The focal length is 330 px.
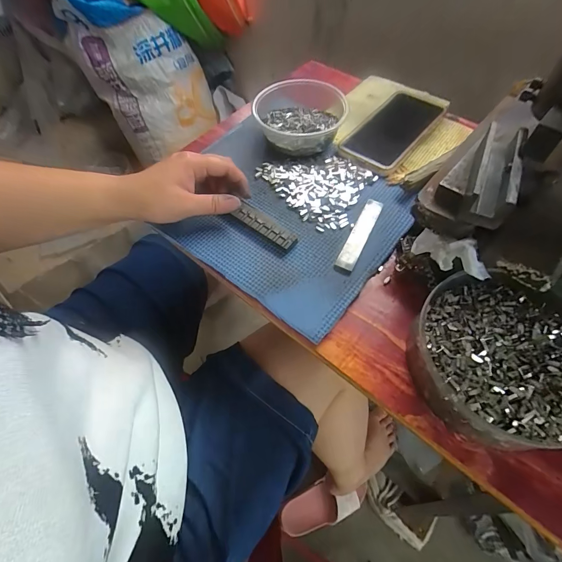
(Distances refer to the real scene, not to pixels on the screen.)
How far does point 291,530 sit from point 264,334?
61.6cm

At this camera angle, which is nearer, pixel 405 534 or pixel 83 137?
pixel 405 534

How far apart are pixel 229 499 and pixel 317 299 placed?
0.734 feet

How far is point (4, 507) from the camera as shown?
145 millimetres

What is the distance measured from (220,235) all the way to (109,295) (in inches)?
9.81

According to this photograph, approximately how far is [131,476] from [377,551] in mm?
826

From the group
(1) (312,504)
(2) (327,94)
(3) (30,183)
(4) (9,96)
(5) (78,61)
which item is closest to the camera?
(3) (30,183)

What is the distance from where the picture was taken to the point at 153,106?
938mm

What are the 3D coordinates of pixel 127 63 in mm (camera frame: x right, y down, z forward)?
(-417, -593, 900)

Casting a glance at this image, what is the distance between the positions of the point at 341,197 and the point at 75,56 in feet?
3.203

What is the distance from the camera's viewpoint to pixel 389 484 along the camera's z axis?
85.5cm

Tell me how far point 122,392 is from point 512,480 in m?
0.313

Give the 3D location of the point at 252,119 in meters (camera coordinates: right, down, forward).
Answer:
(-0.039, -0.216, 0.443)

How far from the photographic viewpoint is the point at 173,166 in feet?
1.035

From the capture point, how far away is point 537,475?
0.241 metres

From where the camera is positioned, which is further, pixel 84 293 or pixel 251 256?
pixel 84 293

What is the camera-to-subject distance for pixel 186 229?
1.191 ft

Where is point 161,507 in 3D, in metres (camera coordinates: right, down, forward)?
(-0.108, 0.204, 0.298)

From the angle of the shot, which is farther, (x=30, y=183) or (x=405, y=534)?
(x=405, y=534)

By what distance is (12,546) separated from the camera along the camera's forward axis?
140mm

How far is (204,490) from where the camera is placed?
32.8 cm

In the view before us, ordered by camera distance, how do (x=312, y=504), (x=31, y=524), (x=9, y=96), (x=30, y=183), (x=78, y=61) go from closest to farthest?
(x=31, y=524) < (x=30, y=183) < (x=312, y=504) < (x=78, y=61) < (x=9, y=96)

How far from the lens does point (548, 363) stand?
0.807ft
